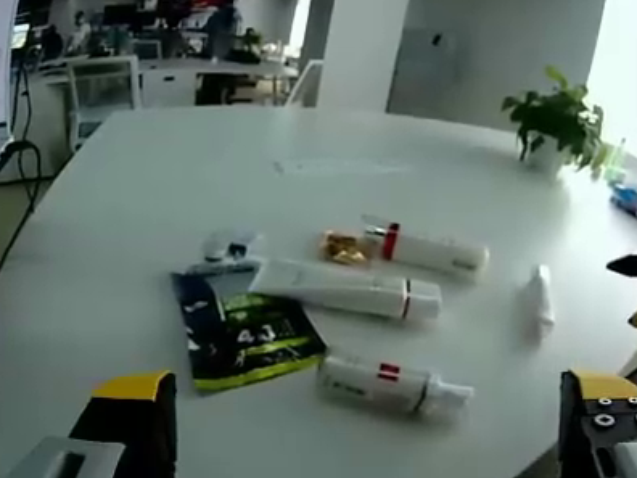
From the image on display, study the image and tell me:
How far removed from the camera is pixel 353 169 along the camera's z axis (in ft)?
2.23

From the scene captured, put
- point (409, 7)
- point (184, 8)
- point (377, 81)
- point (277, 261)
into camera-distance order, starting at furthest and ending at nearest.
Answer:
point (184, 8), point (409, 7), point (377, 81), point (277, 261)

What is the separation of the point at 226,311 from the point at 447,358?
8.34 inches

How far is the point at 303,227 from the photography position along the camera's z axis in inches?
18.27

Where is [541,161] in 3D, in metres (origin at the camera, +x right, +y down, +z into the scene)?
(0.718, -0.250, 0.919)

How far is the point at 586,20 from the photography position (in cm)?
157.3

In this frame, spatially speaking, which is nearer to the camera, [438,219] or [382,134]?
[438,219]

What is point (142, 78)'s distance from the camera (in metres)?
1.92

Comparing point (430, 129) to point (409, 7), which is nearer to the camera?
point (430, 129)

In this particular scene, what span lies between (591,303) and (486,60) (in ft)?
9.86

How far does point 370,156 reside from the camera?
77.0 cm

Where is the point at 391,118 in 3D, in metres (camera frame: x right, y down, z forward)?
(0.278, -0.472, 1.253)

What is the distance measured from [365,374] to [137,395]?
0.19 m

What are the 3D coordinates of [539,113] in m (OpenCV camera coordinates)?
(0.699, -0.404, 0.873)

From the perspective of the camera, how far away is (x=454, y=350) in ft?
0.97

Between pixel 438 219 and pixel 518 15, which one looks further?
pixel 518 15

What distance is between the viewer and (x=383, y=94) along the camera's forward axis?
9.971ft

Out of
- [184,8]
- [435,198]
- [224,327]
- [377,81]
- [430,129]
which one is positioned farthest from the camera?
[184,8]

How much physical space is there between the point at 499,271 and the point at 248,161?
1.614 ft

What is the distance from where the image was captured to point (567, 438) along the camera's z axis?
0.210 feet

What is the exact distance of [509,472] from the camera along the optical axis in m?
0.18

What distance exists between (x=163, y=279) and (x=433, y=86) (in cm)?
345.4

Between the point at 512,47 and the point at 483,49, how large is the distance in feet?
1.08
